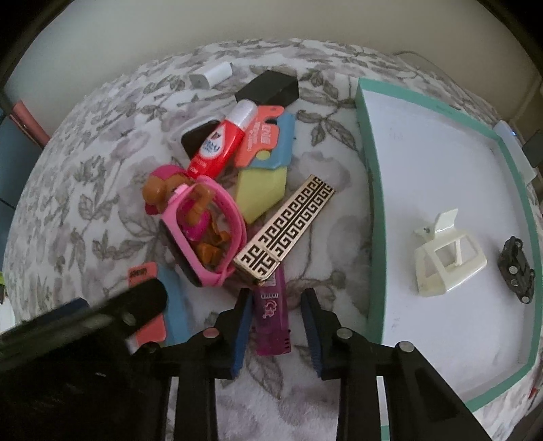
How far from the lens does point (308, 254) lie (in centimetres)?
13.3

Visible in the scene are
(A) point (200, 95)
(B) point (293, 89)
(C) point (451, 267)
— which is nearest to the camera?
(C) point (451, 267)

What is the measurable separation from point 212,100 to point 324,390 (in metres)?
0.292

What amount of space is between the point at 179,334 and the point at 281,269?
3.01 inches

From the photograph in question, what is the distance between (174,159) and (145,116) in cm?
12.0

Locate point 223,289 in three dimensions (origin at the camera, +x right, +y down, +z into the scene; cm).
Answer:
(-3.3, 3.3, 13.0)

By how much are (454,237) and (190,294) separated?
7.13 inches

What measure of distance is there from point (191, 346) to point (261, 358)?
0.199 ft

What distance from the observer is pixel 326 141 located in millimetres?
161

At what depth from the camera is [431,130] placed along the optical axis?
15.5 cm

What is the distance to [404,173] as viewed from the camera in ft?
0.465

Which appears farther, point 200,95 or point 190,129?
point 200,95

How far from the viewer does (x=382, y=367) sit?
0.062 meters

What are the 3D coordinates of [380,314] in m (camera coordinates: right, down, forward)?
(0.055, 0.039, 0.094)

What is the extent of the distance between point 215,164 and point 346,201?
98 mm

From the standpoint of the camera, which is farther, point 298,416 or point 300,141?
point 300,141

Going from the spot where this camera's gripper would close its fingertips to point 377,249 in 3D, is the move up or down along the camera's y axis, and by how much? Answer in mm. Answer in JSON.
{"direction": "up", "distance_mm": 30}

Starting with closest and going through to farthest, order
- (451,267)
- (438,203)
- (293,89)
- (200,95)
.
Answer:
(451,267), (438,203), (293,89), (200,95)

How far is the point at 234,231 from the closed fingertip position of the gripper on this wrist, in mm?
49

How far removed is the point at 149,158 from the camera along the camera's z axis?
176 millimetres

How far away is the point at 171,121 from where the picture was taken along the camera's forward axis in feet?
0.625

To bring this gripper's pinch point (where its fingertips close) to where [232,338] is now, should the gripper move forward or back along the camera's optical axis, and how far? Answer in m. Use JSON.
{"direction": "back", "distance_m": 0.052}

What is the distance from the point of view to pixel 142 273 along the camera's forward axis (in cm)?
11.6

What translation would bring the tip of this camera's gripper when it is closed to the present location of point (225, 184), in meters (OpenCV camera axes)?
(-0.040, -0.079, 0.026)

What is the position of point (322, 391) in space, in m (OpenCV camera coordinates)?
(0.030, 0.096, 0.103)

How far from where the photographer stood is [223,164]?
0.143 meters

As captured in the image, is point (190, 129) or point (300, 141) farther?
point (300, 141)
